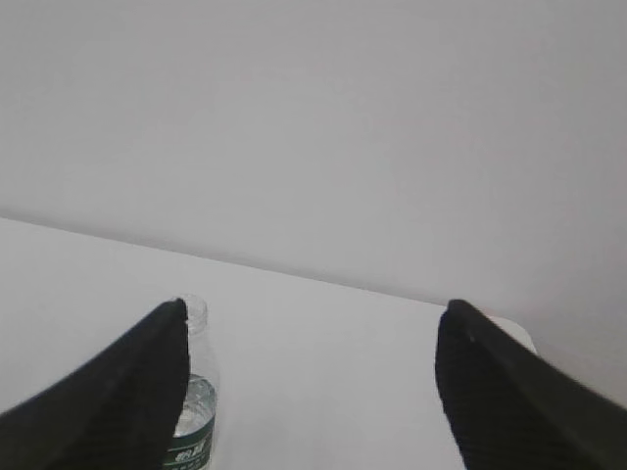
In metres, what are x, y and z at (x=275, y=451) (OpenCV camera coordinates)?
(-0.035, 0.209, 0.429)

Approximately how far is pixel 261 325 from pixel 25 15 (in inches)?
17.17

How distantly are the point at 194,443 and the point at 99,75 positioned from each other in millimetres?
424

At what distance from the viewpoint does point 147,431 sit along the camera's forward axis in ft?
0.297

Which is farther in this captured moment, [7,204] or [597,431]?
[7,204]

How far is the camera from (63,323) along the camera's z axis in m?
0.514

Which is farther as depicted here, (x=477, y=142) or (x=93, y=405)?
(x=477, y=142)

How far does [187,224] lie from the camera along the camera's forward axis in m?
0.661

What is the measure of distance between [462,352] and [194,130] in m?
0.536

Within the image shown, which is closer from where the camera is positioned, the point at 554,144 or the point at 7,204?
the point at 554,144

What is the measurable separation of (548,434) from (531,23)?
0.507 metres

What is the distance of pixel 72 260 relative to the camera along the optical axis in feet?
1.982

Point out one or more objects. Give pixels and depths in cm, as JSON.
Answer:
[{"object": "bottle", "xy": [194, 412], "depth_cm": 34.4}]

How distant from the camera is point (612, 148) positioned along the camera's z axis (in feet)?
1.790

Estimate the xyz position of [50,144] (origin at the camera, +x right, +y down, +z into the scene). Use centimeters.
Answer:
(-33.9, -9.3, 61.8)

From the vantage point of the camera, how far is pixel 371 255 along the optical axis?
2.163 ft

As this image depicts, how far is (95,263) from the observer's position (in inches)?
23.94

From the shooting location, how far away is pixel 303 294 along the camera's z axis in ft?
2.066
